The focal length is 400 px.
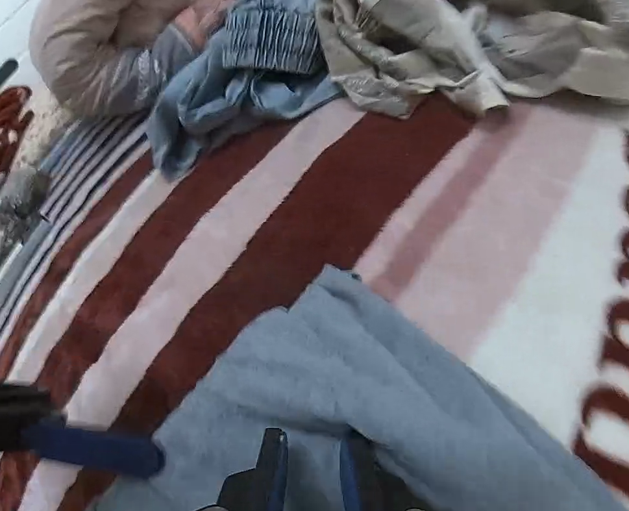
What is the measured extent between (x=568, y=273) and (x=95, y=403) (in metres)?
0.290

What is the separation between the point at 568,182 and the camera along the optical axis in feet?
0.585

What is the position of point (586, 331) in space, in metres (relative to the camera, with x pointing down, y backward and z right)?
(0.025, -0.136, 0.113)

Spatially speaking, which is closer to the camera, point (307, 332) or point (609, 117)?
point (307, 332)

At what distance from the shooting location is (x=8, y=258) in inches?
19.75

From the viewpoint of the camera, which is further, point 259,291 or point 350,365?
point 259,291

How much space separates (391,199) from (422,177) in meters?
0.022

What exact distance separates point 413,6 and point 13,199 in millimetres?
692

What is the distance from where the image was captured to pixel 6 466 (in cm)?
25.8

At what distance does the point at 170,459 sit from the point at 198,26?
0.560 metres

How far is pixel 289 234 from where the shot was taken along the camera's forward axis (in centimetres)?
23.3

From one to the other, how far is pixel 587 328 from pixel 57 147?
96.9cm

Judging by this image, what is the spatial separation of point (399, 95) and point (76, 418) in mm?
320

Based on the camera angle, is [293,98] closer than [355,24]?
No

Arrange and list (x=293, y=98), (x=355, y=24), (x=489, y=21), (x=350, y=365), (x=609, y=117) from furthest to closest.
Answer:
1. (x=293, y=98)
2. (x=355, y=24)
3. (x=489, y=21)
4. (x=609, y=117)
5. (x=350, y=365)

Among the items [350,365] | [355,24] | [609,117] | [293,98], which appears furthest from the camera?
[293,98]

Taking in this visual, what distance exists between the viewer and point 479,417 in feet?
0.380

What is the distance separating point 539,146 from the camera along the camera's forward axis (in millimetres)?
199

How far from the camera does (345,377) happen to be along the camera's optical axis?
13.4 centimetres

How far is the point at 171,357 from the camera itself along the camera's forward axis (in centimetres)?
22.0

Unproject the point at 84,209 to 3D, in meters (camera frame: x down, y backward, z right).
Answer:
(-0.071, -0.445, -0.286)

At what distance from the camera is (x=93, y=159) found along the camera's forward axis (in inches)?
21.83

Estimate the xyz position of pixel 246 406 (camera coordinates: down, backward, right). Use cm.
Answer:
(5.4, -13.7, -2.5)
